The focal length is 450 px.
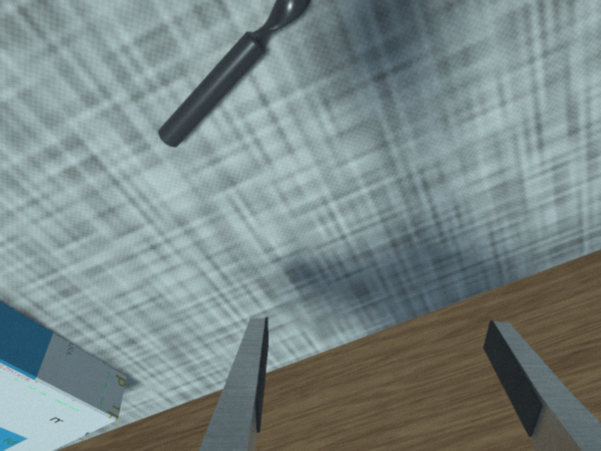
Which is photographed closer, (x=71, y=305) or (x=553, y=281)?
(x=71, y=305)

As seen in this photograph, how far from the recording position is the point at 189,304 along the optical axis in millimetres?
184

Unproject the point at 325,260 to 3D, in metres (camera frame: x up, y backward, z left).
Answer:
(-0.014, -0.177, -0.010)

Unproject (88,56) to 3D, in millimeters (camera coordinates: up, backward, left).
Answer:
(45, -120, 56)

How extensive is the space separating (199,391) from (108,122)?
144 millimetres

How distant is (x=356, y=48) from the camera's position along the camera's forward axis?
0.13 meters

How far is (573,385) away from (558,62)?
0.40m

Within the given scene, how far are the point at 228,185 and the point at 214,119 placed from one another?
2.4 centimetres

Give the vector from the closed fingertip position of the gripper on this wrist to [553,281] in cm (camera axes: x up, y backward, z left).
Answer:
(-3.2, -38.2, -26.5)

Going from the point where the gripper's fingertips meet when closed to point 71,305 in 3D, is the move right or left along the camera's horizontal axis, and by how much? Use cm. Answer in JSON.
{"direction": "left", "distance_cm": 11.2}

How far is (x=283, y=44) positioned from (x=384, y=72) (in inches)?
1.21

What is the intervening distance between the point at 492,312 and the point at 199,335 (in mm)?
420

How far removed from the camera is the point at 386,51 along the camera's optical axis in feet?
0.42

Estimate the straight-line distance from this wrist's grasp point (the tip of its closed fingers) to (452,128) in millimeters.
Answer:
70

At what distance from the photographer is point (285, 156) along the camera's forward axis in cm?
14.6

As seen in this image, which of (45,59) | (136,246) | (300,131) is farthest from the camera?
(136,246)

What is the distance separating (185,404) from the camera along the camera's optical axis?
61.1 centimetres

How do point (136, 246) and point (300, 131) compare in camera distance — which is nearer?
point (300, 131)

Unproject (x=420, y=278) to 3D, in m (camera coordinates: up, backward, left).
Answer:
(-0.022, -0.190, -0.050)

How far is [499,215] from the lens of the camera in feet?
0.57

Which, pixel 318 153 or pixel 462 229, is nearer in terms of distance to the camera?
pixel 318 153

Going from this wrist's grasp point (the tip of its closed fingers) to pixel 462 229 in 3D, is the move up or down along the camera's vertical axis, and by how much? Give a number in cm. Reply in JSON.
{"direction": "up", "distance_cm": 3.0}

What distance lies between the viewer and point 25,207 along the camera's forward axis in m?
0.15

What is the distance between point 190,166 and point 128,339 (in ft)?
0.30

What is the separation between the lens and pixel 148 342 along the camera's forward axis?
0.642 feet

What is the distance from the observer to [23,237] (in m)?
0.15

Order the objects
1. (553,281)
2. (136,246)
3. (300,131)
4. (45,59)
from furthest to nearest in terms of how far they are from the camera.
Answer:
(553,281) → (136,246) → (300,131) → (45,59)
